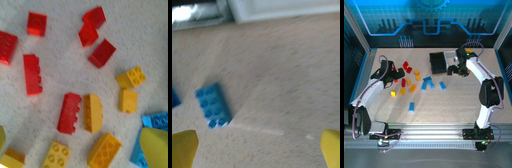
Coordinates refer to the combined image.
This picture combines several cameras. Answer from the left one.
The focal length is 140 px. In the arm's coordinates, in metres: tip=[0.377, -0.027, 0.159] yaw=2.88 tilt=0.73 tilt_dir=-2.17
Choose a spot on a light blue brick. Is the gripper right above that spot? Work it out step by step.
Light blue brick: pixel (160, 120)
Going straight down, the gripper lands at: (47, 121)
Error right in the image ≈ 0.215 m
Error up in the image ≈ 0.002 m
Image right, in the arm's axes = (cos(yaw), sin(yaw)) = (cos(2.88), sin(2.88)) = (-0.966, 0.259)
Image up, in the arm's axes = (-sin(yaw), cos(yaw)) = (-0.259, -0.966)
Move = error right × image right + error up × image up = 0.215 × (-0.966, 0.259) + 0.002 × (-0.259, -0.966) = (-0.208, 0.054) m
Target = tip + move = (0.377, -0.027) + (-0.208, 0.054) = (0.169, 0.027) m
Distance to move = √((-0.208)² + 0.054²) = 0.215 m
Lined up (within 0.02 m)? 0.215 ≥ 0.02, so no
